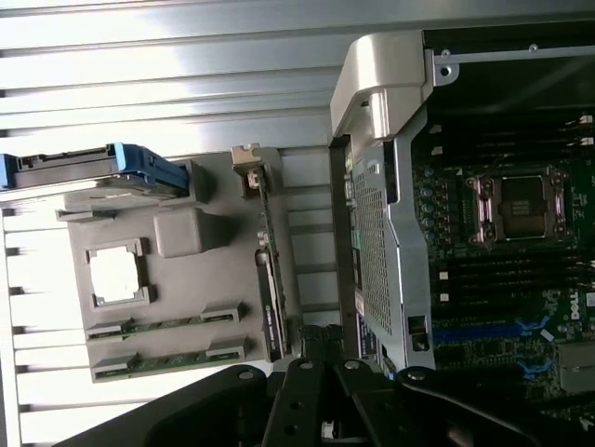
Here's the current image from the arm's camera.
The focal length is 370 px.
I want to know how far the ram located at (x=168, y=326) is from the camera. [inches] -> About 13.6 in.
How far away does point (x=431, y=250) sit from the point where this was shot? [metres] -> About 0.355 m.
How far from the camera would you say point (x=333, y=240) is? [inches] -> About 14.7 in.
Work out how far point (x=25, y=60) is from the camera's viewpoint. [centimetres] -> About 36.5 cm.
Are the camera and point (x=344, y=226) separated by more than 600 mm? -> No.
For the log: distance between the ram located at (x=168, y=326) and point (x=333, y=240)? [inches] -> About 7.1 in.
